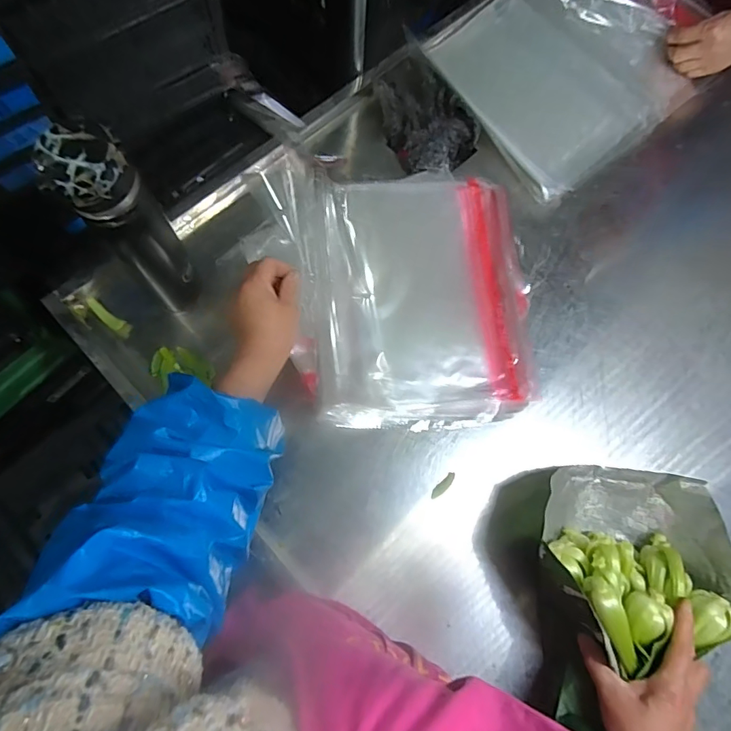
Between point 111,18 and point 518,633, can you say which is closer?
point 111,18

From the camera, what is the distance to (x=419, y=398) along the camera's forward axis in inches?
22.26

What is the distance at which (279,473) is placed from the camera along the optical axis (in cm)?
53.8

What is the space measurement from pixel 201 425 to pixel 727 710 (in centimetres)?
64.0

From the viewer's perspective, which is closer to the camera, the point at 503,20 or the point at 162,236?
the point at 162,236

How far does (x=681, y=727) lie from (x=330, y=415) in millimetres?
434

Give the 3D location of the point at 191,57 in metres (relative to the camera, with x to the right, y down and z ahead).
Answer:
(-0.186, -0.330, 0.496)

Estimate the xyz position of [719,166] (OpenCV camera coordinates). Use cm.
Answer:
(53.7, -30.1, 71.6)

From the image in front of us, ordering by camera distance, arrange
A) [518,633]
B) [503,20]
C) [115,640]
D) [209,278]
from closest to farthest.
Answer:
[115,640] → [518,633] → [209,278] → [503,20]

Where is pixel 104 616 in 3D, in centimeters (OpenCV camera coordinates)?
(-13.5, 13.0, 23.5)

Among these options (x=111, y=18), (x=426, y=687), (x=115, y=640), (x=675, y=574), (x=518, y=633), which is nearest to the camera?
(x=115, y=640)

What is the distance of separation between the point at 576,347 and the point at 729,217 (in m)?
0.327

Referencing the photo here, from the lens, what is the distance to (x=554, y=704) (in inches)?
18.12

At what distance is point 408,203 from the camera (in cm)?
62.8

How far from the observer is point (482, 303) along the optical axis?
0.605 meters

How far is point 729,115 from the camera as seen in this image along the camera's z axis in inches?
28.73

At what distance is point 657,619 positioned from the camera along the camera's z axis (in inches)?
17.36

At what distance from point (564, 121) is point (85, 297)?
0.712 meters

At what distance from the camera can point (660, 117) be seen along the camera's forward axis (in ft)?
2.306

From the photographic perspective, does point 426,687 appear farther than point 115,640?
Yes

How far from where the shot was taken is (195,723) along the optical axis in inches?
6.40

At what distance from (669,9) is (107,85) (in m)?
0.844

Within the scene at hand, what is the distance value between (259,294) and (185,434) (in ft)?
0.519
